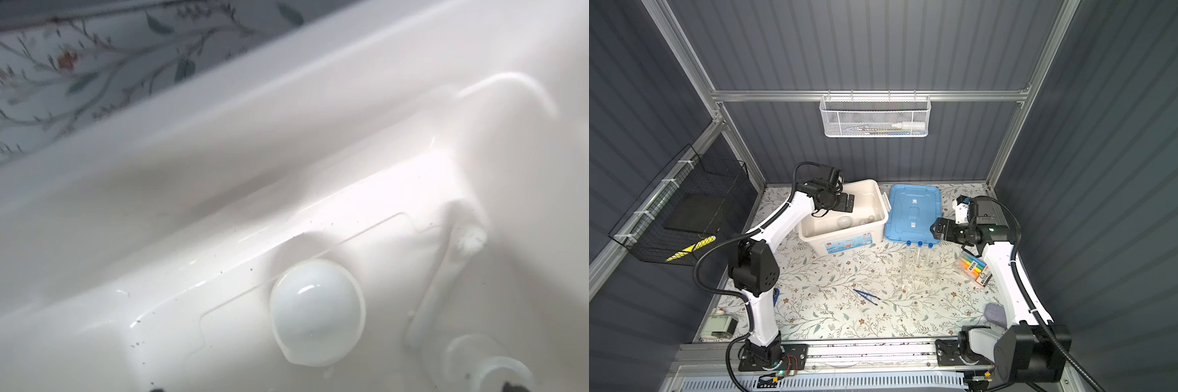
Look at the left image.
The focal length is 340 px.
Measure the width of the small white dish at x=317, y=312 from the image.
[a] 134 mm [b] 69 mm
[b] 69 mm
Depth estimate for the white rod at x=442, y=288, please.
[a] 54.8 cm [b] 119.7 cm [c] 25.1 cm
[c] 25.1 cm
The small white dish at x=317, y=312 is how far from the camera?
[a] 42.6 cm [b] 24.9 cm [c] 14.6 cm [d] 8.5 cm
[b] 24.9 cm
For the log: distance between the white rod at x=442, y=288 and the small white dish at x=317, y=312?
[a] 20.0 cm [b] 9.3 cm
[b] 9.3 cm
